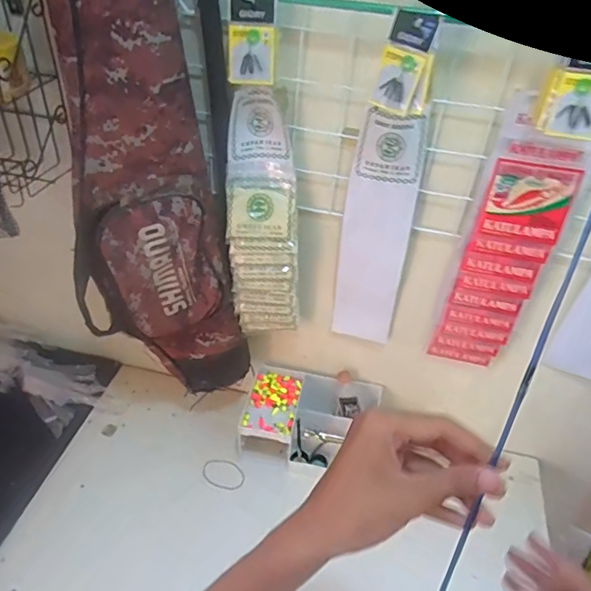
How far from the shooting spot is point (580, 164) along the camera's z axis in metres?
0.607

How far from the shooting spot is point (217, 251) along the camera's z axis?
734 millimetres

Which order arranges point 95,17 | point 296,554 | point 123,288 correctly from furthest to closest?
point 123,288, point 95,17, point 296,554

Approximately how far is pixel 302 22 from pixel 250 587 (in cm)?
57.1

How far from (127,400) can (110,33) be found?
66.0cm

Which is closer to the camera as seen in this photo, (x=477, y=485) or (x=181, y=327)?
(x=477, y=485)

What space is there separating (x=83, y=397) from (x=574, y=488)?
3.039ft

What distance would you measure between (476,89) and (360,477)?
47.6 centimetres

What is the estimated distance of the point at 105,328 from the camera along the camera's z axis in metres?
0.746

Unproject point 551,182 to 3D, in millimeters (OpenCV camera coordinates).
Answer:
(307, -135, 624)

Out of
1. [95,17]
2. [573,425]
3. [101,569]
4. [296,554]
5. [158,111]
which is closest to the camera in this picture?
[296,554]

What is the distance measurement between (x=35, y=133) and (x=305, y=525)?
2.446 ft

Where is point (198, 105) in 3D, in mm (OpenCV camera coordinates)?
(-127, -250, 679)

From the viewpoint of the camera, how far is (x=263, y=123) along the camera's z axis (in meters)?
0.678

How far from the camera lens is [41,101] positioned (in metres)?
0.743

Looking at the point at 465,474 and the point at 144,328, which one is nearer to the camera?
the point at 465,474

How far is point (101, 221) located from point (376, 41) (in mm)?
397

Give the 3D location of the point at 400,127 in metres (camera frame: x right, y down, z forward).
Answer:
(0.127, -0.203, 0.626)

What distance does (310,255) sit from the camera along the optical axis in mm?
820

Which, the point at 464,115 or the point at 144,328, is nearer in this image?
the point at 464,115

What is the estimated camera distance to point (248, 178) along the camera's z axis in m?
0.713

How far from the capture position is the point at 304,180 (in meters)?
0.724

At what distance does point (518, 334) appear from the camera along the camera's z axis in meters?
0.790
